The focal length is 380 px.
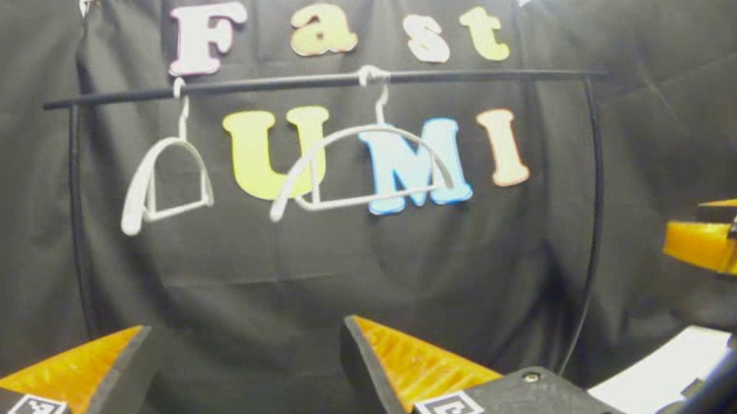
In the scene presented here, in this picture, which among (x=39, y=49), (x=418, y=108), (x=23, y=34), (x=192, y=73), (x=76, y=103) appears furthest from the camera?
(x=418, y=108)

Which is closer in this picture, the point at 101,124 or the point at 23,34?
the point at 23,34

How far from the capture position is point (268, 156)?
108.7 cm

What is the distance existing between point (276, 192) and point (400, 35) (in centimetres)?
77.1

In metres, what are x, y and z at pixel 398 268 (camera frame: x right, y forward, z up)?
(0.097, 1.122, -0.209)

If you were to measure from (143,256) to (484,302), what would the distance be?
1.106 metres

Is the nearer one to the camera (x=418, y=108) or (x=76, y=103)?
(x=76, y=103)

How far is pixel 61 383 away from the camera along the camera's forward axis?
79 mm

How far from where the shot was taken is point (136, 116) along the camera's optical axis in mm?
948

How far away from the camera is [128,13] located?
0.933 meters

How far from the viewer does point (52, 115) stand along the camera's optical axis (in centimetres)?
76.0

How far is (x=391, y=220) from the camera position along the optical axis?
1.131 m

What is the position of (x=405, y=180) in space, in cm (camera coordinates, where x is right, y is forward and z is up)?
(11.4, 114.7, 8.7)

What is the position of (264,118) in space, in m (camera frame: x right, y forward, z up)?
(-0.316, 1.091, 0.309)

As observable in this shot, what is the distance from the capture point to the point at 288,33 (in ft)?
3.713

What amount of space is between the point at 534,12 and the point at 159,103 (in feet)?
4.903

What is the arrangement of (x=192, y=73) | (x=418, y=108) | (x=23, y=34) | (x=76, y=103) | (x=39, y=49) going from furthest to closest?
(x=418, y=108)
(x=192, y=73)
(x=39, y=49)
(x=23, y=34)
(x=76, y=103)

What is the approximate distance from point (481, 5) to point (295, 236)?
1.286 m

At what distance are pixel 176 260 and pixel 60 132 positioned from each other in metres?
0.571

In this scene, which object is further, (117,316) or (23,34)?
(117,316)

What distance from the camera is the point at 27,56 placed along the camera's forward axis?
0.617 metres

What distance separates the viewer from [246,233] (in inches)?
40.37

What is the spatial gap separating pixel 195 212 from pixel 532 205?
114.8 centimetres
